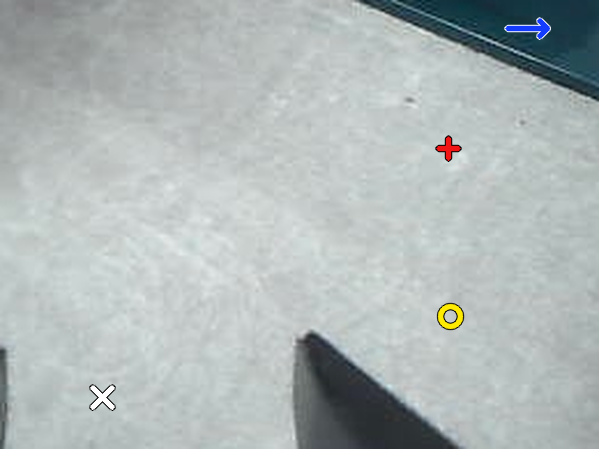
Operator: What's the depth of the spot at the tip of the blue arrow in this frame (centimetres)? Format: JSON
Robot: {"estimate_cm": 33.8}
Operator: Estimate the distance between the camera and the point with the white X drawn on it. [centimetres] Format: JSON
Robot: {"estimate_cm": 32.5}
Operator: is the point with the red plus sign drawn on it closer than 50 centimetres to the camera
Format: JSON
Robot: {"estimate": true}
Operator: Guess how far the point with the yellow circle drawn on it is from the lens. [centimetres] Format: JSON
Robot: {"estimate_cm": 31.9}
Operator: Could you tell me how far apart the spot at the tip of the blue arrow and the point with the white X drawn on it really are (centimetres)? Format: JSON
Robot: {"estimate_cm": 18.1}
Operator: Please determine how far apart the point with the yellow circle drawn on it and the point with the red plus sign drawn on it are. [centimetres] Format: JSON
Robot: {"estimate_cm": 5.3}
